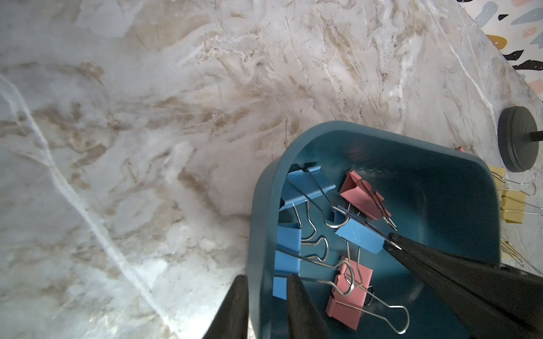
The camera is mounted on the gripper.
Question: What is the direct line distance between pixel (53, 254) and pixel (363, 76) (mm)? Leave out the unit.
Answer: 295

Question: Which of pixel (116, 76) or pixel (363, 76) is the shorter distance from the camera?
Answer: pixel (116, 76)

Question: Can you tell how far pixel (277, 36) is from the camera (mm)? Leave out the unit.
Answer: 175

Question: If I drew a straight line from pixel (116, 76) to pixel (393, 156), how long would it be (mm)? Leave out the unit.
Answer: 216

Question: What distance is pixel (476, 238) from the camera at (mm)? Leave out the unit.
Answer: 185

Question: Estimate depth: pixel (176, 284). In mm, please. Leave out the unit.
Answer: 135

